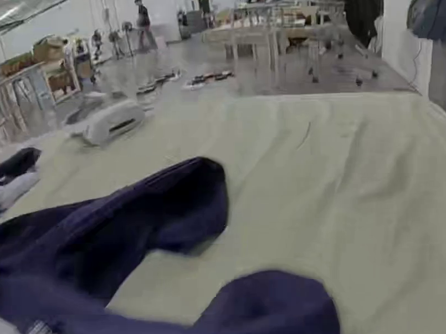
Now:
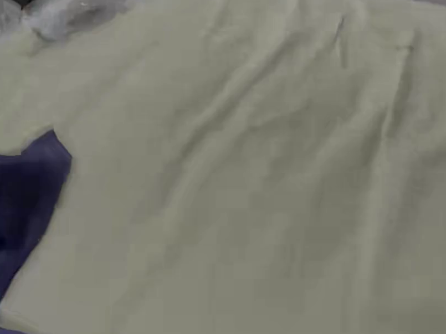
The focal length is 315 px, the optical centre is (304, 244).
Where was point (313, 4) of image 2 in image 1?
[289, 109]
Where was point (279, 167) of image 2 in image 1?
[274, 213]
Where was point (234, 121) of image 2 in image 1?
[245, 192]
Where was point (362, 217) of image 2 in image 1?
[324, 232]
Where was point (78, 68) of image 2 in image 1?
[125, 165]
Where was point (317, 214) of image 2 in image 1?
[298, 233]
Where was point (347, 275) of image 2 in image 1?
[317, 258]
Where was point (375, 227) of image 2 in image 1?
[332, 236]
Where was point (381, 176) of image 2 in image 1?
[335, 211]
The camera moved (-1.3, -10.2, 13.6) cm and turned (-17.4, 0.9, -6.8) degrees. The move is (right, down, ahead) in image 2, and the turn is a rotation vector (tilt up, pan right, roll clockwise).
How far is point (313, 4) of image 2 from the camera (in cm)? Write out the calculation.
Same point in image 1: (289, 109)
Lens distortion: too large to triangulate
Estimated depth ≈ 42.5 cm
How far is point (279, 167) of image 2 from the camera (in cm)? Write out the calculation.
Same point in image 1: (274, 213)
Lens distortion: small
Corrected for the turn = (274, 213) rotated by (17.4, -0.9, 6.8) degrees = (277, 106)
Shift in y = 106 - 167 = -61 px
Pixels from centre = 106 - 244 = -138 px
Depth = (focal length × move down - pixels from centre × move ahead) / shift = (315 × (-10.2) - (-138) × 13.6) / (-61) = (-3213 - (-1876.8)) / (-61) = -1336.2 / (-61) = 21.9 cm
